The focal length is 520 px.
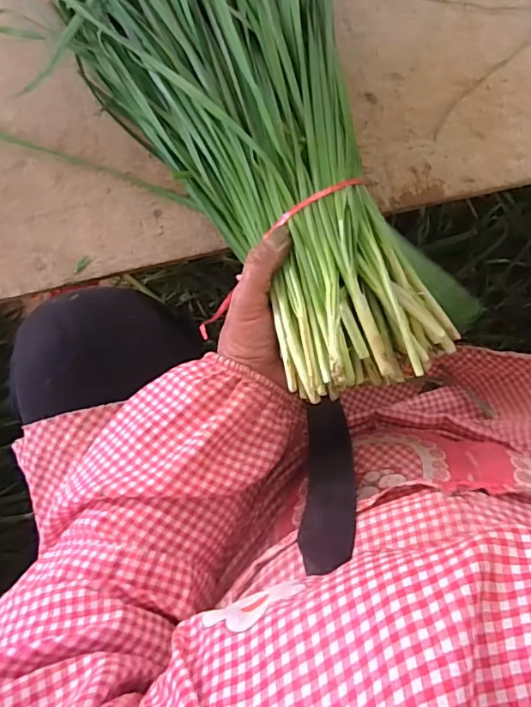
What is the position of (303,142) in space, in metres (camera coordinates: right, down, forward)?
(0.025, -0.139, 0.333)

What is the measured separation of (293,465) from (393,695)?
23.7 centimetres

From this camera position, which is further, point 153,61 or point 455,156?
point 455,156

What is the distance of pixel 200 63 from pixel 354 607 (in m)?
0.336

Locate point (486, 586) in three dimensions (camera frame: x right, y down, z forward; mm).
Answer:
(80, 83, 184)

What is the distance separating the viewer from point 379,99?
16.29 inches

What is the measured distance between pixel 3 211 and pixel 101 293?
118mm

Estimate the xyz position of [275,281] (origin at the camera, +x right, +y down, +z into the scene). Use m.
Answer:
(0.007, -0.047, 0.335)

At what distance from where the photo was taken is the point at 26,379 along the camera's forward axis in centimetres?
35.6

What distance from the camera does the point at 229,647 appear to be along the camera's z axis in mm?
207

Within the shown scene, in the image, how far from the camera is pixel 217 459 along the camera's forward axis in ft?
1.056

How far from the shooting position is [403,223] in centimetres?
61.0

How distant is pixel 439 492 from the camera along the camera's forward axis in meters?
0.285

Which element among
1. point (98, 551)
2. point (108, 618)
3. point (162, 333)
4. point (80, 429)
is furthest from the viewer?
point (162, 333)

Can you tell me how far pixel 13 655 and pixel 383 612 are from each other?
0.577 ft

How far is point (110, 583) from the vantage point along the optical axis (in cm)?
28.5

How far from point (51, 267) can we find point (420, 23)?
1.193 feet

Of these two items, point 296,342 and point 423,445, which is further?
point 423,445

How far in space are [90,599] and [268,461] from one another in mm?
125

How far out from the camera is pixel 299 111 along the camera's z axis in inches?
13.18

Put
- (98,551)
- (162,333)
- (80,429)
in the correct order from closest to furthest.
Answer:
(98,551)
(80,429)
(162,333)

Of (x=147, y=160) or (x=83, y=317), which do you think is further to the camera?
(x=147, y=160)

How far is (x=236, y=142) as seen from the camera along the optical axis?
0.340 meters
